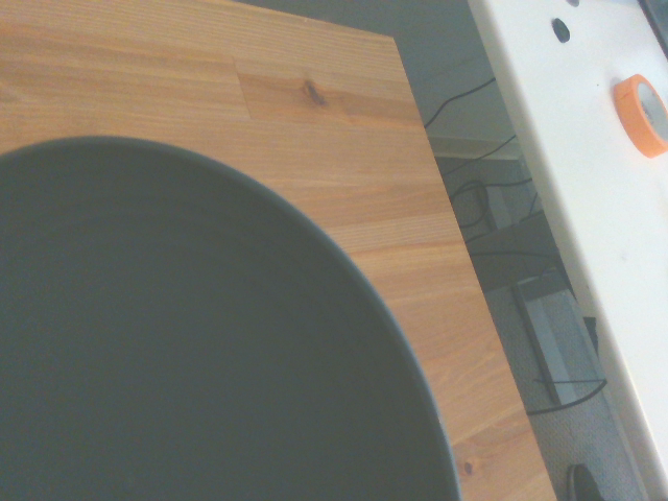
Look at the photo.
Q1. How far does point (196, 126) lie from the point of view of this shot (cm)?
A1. Looks like 36.7 centimeters.

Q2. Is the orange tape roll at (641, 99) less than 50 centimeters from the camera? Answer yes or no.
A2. No.

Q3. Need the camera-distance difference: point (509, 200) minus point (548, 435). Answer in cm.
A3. 30.3 centimeters, approximately.

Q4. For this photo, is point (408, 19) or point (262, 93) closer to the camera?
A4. That would be point (262, 93).

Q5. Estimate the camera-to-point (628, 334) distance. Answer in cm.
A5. Close to 59.7 centimeters.

